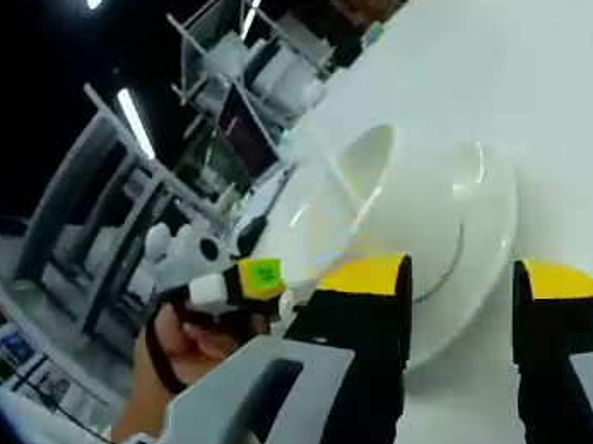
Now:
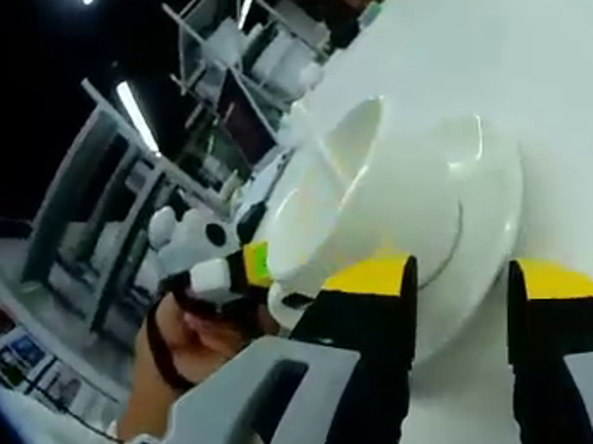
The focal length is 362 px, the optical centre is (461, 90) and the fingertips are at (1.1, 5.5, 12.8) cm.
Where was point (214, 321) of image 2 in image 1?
[212, 331]
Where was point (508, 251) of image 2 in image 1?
[502, 267]
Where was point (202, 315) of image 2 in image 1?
[201, 325]
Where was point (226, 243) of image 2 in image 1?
[218, 258]
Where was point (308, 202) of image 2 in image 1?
[320, 219]
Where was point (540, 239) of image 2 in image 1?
[537, 254]
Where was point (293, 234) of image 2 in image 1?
[304, 250]
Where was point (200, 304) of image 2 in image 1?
[199, 315]
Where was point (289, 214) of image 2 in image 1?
[301, 230]
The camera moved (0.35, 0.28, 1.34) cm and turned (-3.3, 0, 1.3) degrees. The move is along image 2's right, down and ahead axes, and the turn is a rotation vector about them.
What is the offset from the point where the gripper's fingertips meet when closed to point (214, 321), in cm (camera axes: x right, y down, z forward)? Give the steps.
Same point in image 1: (212, 331)
Lens distortion: too large to triangulate
Depth by eye: about 16.5 cm
Right of the camera: about -16.9 cm
Down from the camera: about 15.9 cm
From the fingertips = (right, down, depth) - fingertips = (-16.9, 15.9, 16.5) - (1.1, 5.5, 12.8) = (-18.0, 10.4, 3.7) cm
Would closing now pinch that exact spot? no
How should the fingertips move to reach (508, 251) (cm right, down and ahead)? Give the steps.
Same point in image 1: (502, 267)
Lens distortion: too large to triangulate
Depth by eye: about 11.9 cm
Right of the camera: about 1.7 cm
Down from the camera: about 5.8 cm
From the fingertips = (right, down, depth) - fingertips = (1.7, 5.8, 11.9) - (1.1, 5.5, 12.8) = (0.6, 0.3, -0.9) cm
Would closing now pinch that exact spot? yes
